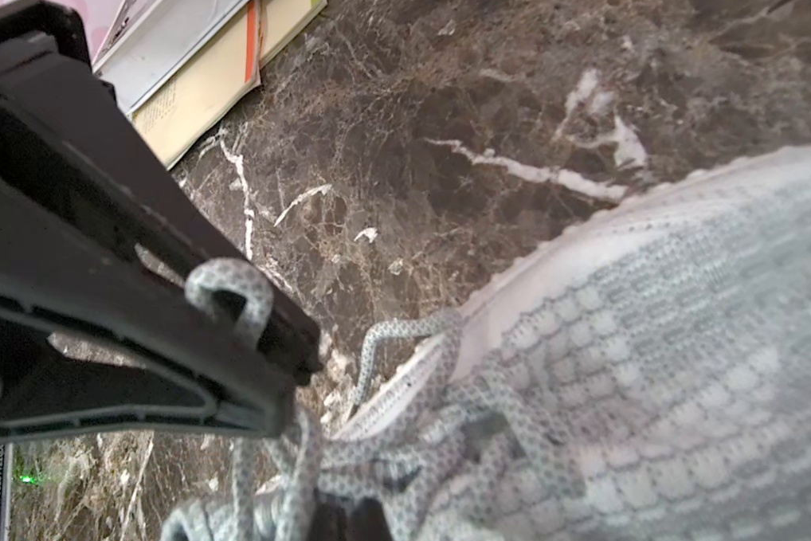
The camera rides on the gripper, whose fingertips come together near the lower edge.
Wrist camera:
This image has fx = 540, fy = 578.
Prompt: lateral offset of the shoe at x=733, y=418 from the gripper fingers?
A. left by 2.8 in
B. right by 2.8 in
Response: B

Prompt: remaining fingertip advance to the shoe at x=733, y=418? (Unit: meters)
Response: 0.012 m

